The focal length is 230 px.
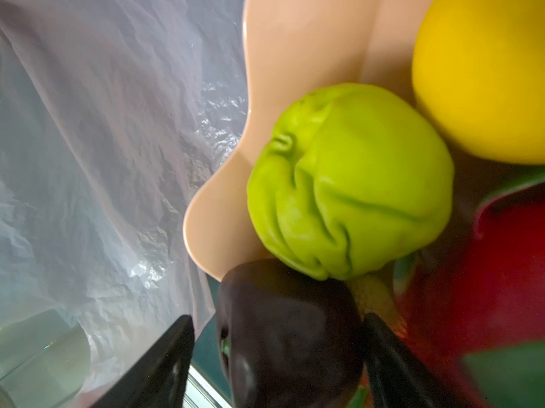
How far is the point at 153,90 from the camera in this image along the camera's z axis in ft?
0.595

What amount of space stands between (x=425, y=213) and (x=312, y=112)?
46mm

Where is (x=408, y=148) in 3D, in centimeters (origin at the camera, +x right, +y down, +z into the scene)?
(3.9, -1.5, 6.4)

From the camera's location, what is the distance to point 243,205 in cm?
11.5

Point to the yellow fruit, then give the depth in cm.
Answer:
(505,77), 4.8 cm

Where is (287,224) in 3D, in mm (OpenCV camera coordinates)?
(5, 6, 75)

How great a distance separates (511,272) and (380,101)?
57 millimetres

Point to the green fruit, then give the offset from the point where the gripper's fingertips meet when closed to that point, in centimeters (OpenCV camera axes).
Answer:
(353,184), offset (2.3, -5.4, -3.0)

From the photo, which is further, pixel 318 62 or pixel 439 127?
pixel 318 62

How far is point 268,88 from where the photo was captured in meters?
0.092

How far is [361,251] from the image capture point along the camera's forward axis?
0.071 m

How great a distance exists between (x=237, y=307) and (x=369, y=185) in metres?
0.057

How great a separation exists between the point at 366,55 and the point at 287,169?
58 millimetres

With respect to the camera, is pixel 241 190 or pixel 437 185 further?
pixel 241 190

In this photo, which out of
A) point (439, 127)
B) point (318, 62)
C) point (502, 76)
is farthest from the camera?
point (318, 62)

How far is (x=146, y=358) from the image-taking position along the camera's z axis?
7.1cm

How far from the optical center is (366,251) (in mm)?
71

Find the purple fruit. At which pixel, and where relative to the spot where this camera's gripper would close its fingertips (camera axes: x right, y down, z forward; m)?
(286, 346), offset (0.004, -0.006, -0.022)

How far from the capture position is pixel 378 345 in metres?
0.079

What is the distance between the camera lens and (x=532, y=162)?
6.0cm
